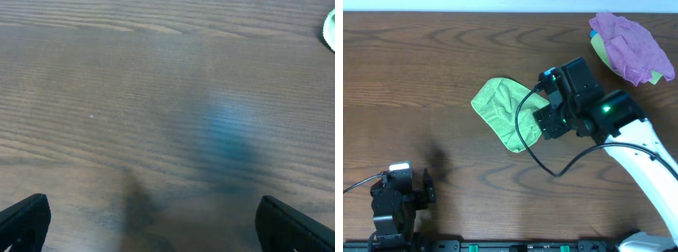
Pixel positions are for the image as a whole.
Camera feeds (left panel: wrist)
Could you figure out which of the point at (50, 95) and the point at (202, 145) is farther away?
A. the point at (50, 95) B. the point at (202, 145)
A. the point at (50, 95)
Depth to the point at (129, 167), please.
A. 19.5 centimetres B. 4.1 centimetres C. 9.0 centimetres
A. 19.5 centimetres
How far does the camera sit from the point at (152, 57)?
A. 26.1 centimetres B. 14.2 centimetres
A. 26.1 centimetres
